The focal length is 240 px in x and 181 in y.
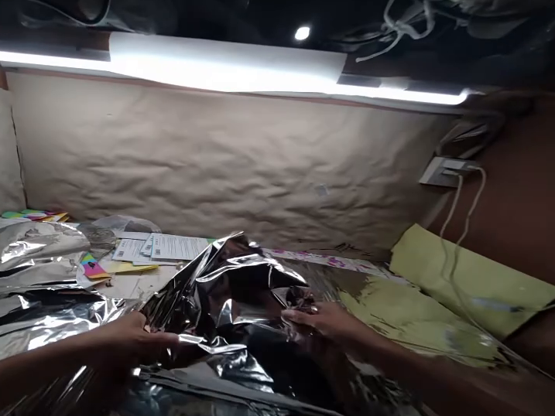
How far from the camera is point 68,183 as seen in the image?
0.55 meters

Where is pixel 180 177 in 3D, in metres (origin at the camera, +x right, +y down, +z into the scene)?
(-0.256, -0.111, 0.622)

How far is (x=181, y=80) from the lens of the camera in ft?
1.24

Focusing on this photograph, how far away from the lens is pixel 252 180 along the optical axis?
692 mm

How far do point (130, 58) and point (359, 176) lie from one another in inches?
25.63

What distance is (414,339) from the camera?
66.4cm

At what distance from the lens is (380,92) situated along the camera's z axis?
473 millimetres

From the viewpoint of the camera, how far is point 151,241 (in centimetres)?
62.7

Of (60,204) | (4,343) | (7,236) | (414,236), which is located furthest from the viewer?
(414,236)

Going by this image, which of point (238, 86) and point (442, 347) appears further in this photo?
point (442, 347)

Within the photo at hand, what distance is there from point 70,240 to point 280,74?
0.65m

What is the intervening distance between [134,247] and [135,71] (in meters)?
0.52

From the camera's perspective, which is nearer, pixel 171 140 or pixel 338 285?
pixel 171 140

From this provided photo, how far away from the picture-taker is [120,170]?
57.1 cm

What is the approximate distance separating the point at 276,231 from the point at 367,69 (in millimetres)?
534

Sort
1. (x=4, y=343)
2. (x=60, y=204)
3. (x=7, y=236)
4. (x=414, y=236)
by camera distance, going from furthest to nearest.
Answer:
(x=414, y=236) → (x=60, y=204) → (x=7, y=236) → (x=4, y=343)

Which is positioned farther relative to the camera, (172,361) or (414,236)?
(414,236)

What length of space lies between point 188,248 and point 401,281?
0.62 meters

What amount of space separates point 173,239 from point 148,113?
454mm

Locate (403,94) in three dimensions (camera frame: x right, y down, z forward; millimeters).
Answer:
(187, -239, 484)

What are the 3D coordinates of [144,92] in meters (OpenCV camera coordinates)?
(-0.299, -0.361, 0.503)

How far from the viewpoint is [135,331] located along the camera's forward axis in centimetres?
28.1

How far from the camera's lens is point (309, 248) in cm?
86.6
